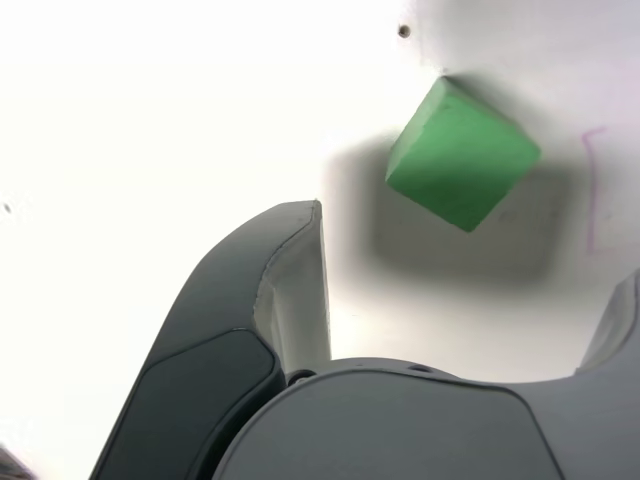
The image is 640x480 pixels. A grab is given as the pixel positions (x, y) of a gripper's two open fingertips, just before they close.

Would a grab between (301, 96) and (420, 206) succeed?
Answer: No

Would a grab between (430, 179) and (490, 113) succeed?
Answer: No

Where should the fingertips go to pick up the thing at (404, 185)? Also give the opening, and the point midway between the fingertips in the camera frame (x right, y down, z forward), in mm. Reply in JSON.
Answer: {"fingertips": [[398, 224], [516, 36]], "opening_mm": 89, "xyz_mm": [56, -41, 165]}

